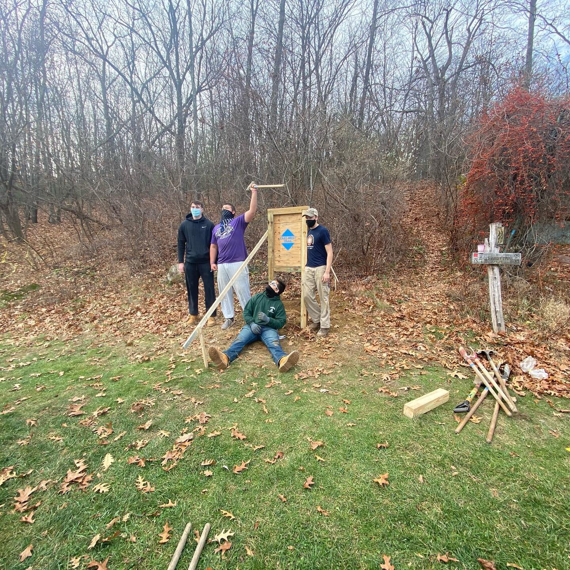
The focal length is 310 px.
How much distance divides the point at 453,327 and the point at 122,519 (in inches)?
221

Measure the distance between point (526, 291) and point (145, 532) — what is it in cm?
761

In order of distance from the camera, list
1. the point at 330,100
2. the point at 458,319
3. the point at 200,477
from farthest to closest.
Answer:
the point at 330,100 → the point at 458,319 → the point at 200,477

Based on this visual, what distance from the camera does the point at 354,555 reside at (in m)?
2.16

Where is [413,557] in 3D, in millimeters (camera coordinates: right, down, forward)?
(887, 1875, 2133)

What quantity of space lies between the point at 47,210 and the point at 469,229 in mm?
17444

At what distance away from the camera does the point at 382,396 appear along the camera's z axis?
3996 millimetres

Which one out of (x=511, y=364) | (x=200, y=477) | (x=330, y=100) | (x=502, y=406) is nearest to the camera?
(x=200, y=477)

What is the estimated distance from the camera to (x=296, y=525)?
7.88 ft

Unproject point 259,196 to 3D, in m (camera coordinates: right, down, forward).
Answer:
(-0.86, -2.91, 10.25)

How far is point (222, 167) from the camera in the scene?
1168 centimetres

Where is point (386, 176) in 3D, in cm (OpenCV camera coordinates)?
(311, -332, 946)

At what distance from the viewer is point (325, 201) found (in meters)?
9.34

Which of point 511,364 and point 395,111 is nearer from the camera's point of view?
point 511,364

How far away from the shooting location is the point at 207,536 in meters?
2.34

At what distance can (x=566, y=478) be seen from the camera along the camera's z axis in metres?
2.68

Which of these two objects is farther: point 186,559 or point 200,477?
point 200,477

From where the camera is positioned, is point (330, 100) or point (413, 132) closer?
point (330, 100)

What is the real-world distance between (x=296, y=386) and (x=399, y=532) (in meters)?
2.16

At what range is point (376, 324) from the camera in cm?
625

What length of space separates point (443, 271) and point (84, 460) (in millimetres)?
9197

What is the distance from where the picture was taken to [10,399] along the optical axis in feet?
14.2

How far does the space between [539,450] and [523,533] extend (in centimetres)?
107
